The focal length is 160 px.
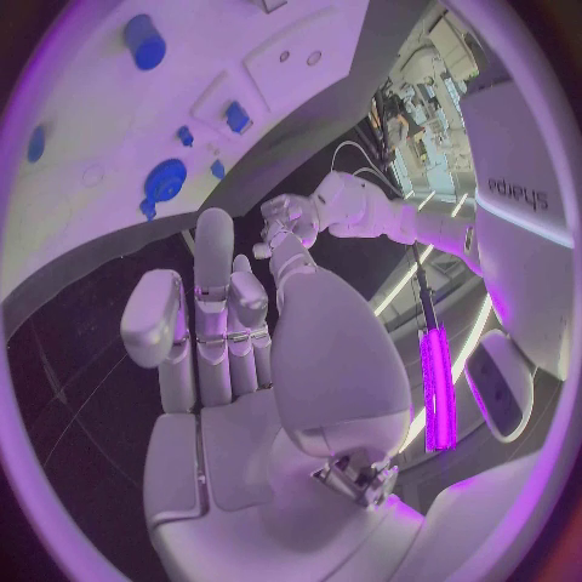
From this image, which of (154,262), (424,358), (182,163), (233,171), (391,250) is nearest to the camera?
(182,163)

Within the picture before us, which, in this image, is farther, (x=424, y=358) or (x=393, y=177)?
(x=393, y=177)

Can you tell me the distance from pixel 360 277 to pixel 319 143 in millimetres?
1095

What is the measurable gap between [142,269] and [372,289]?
1.697 m

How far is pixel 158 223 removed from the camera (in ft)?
0.819

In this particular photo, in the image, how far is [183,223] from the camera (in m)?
0.350

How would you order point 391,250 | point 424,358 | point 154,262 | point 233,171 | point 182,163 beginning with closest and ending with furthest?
point 182,163, point 233,171, point 424,358, point 154,262, point 391,250

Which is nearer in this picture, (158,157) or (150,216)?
(158,157)

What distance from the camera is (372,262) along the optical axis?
1.369m

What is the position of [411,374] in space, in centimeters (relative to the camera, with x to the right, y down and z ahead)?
(220.3, 116.9, 220.2)

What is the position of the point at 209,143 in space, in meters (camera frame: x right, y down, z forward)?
(-0.106, -0.165, 0.180)

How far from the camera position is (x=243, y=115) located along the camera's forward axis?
149 millimetres

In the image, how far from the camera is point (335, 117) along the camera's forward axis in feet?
1.125

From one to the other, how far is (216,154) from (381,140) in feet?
2.453

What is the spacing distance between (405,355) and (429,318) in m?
2.475

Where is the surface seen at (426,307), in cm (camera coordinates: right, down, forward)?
(59.9, 5.8, 54.1)

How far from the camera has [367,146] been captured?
0.568 m

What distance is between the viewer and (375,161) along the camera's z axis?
1.971 ft

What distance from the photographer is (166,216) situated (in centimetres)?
25.1

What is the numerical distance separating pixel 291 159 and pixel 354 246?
99.9 centimetres

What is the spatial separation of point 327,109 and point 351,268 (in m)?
1.175

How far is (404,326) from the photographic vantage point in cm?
276.0

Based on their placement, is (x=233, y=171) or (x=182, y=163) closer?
(x=182, y=163)
